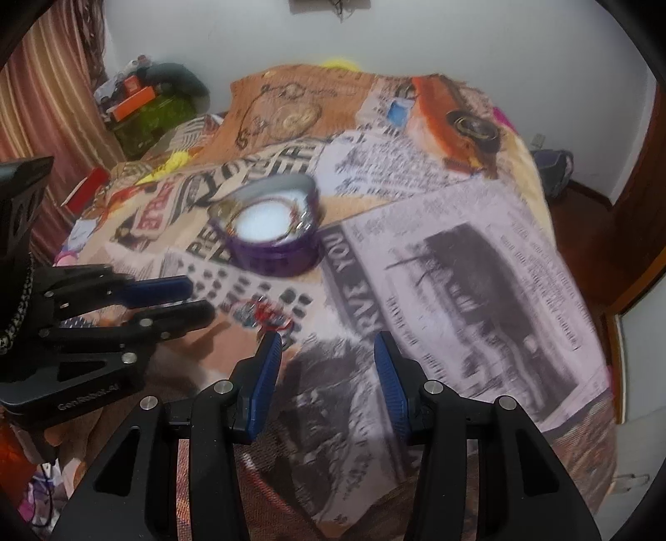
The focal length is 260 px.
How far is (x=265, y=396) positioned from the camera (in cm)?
7.7

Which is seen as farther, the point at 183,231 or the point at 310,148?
the point at 310,148

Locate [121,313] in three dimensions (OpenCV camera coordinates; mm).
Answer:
(-169, 32, 163)

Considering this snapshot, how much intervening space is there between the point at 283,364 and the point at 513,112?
162.2cm

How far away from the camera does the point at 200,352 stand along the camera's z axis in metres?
0.145

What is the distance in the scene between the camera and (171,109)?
115.4 centimetres

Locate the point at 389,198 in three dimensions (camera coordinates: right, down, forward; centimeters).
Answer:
(6.2, -7.4, 23.5)

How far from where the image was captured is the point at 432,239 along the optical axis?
196 mm

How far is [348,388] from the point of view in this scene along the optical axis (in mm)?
118

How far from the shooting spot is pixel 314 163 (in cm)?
28.0

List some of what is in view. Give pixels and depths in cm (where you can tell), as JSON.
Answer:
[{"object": "green bag", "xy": [160, 115], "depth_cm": 109.7}, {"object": "striped curtain", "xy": [50, 104]}]

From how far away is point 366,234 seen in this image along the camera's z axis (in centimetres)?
20.8

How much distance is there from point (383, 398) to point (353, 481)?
0.155 ft

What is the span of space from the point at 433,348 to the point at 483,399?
45 millimetres

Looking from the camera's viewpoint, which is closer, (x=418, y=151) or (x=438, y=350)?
(x=438, y=350)

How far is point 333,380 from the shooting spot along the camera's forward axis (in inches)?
4.89

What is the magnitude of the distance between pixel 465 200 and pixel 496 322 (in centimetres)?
13.4

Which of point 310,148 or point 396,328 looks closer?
point 396,328
